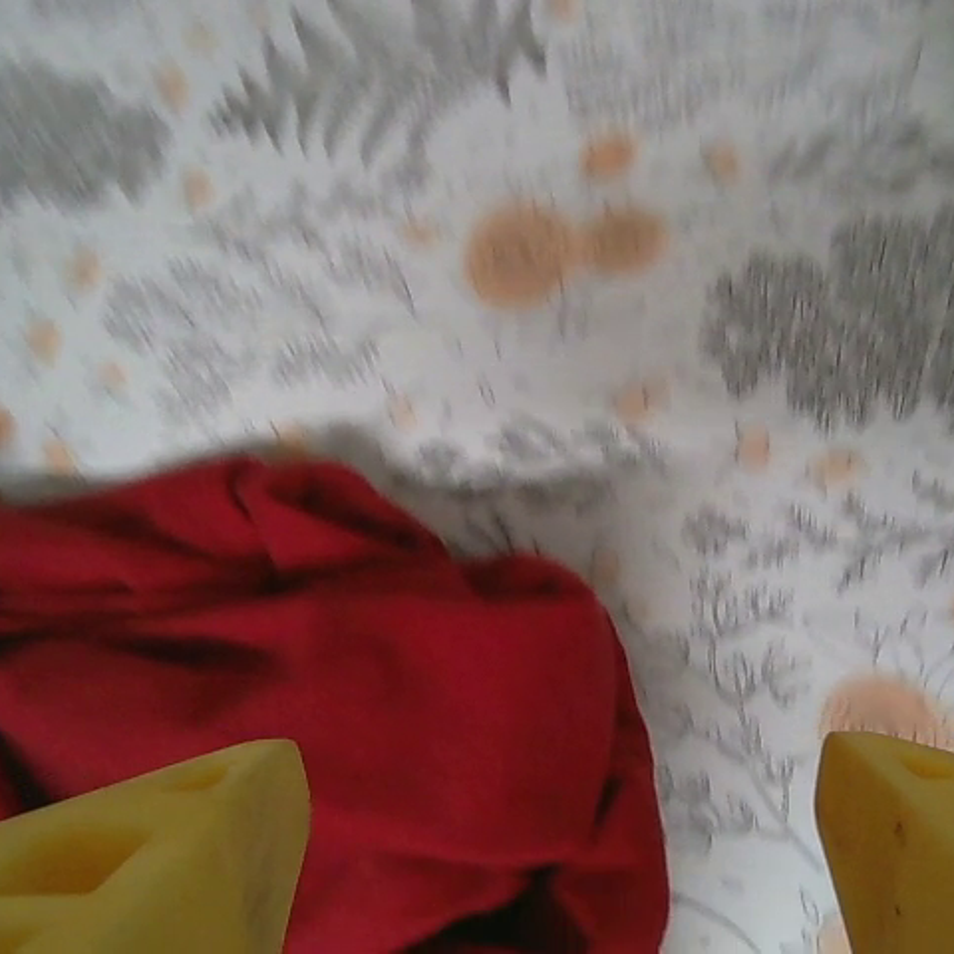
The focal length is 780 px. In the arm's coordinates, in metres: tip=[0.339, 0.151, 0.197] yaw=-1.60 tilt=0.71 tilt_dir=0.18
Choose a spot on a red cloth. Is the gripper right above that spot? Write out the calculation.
Red cloth: at (181, 615)
Spot straight below the gripper: (641, 717)
Gap right in the picture ~ -0.142 m
Gap up in the picture ~ 0.033 m
Picture right, in the arm's axes = (cos(yaw), sin(yaw)) = (cos(-1.60), sin(-1.60)) = (-0.029, -1.000)
Picture up, in the arm's axes = (-sin(yaw), cos(yaw)) = (1.000, -0.029)
Move = gap right * picture right + gap up * picture up = -0.142 * (-0.029, -1.000) + 0.033 * (1.000, -0.029) = (0.037, 0.141) m
Goal = tip + move = (0.339, 0.151) + (0.037, 0.141) = (0.376, 0.292) m
Distance to move = sqrt(0.037**2 + 0.141**2) = 0.146 m
Lined up (within 0.02 m)? 0.146 >= 0.02, so no
